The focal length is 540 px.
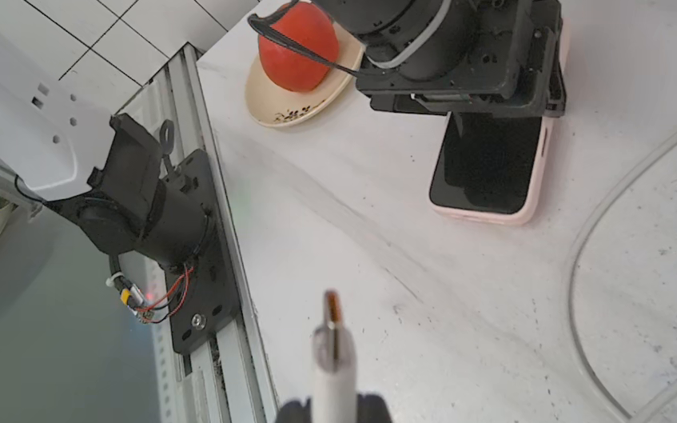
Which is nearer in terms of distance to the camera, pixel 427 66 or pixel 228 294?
pixel 427 66

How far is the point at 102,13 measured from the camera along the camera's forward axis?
2.207 feet

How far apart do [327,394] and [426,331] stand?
0.976 feet

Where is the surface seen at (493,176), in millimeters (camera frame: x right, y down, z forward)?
(105, -24, 367)

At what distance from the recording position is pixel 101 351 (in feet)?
1.842

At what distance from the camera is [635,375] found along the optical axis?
296 millimetres

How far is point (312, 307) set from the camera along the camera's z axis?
43.5cm

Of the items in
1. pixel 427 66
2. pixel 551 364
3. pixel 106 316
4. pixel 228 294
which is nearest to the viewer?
pixel 427 66

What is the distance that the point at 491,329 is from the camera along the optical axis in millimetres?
348

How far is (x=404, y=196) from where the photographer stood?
1.395ft

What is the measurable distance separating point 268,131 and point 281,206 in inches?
3.78

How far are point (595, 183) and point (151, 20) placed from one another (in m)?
0.595

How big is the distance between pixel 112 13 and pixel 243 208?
1.136ft

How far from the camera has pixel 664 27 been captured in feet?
1.165

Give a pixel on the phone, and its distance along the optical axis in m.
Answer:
(492, 165), 0.369 m

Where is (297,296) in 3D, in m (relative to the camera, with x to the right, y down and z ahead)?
(-0.033, 0.060, 0.448)

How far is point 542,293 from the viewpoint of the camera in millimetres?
338

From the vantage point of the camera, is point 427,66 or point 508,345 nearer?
point 427,66
